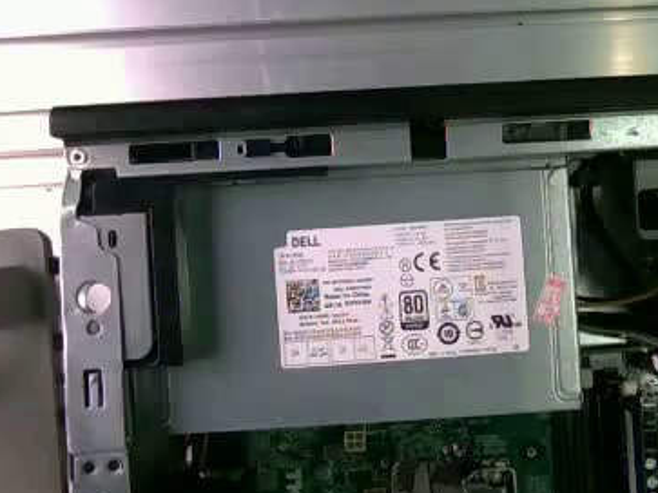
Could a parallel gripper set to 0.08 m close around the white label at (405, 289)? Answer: Yep.
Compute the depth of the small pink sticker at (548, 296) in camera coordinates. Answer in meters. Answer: 0.225 m.
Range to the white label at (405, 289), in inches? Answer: 8.8 in.
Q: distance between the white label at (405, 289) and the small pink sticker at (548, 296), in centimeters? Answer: 4.5 cm.
